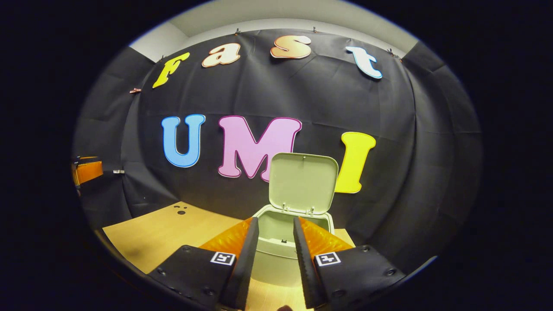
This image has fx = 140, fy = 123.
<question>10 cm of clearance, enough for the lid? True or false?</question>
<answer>False.</answer>
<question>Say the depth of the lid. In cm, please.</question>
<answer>38.8</answer>
